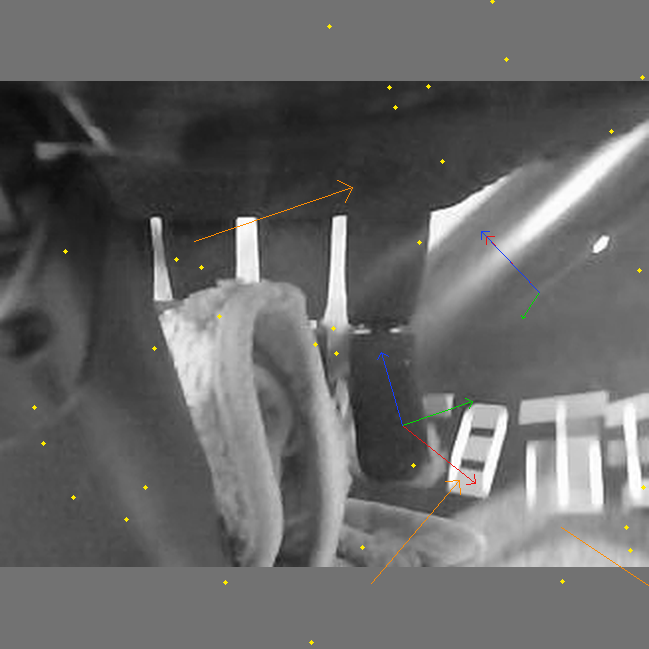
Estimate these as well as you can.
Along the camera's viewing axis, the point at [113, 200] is 2.5 inches out.
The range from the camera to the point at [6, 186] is 2.0 inches.
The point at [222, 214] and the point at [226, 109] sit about 0.8 inches from each other.
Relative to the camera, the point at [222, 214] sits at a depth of 2.8 inches.
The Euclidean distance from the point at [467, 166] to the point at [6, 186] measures 1.8 inches.
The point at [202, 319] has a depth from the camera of 3.1 inches.
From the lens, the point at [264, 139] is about 2.3 inches away.
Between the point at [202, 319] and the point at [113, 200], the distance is 0.8 inches.
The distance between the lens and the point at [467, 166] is 2.7 inches.
